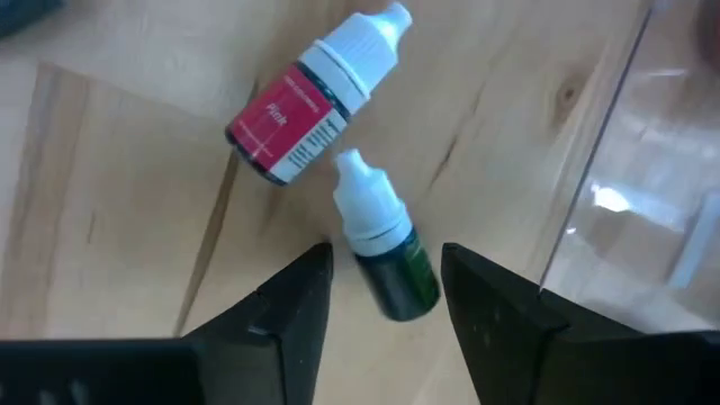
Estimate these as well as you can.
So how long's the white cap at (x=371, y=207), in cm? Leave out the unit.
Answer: 2.7
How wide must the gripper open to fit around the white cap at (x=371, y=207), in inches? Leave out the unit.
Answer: 0.6
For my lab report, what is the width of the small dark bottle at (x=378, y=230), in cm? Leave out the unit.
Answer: 1.7
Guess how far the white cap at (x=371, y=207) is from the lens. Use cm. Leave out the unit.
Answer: 9.2
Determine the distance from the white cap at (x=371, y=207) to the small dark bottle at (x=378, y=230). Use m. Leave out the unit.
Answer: 0.006
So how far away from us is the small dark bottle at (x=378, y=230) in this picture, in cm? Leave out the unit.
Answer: 9.3
